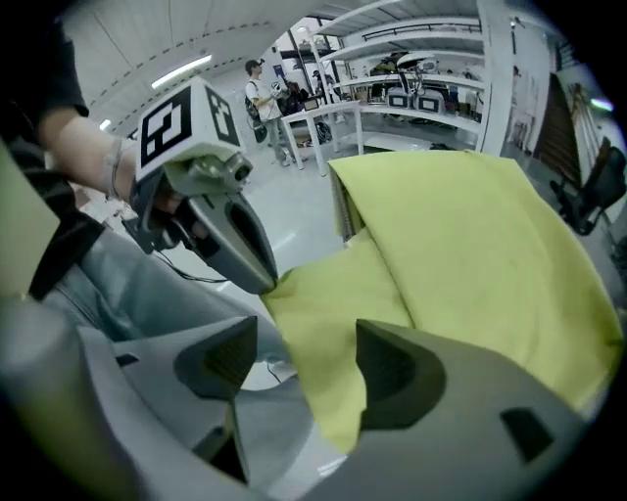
Looking at this photo, what's the depth of point x=217, y=230 in m? Around 0.10 meters.
I'd like to know the distance between point x=417, y=139 and point x=318, y=207. Use m. Roughly 1.80 meters.
I want to know how far point x=271, y=174 is from point x=213, y=159. Use m. I get 2.44 meters.
How far does point x=217, y=230 sit from point x=299, y=219 in m? My estimate is 1.29 meters.
Is point x=298, y=238 nearer to the point the photo was taken from than point x=417, y=139? Yes or no? yes
If I'm looking through this camera, how far away is point x=318, y=207 in m? 1.37 meters from the camera.
Work out how far point x=299, y=219 is from the camera's viewpoint. Use m. It's about 1.35 meters away.
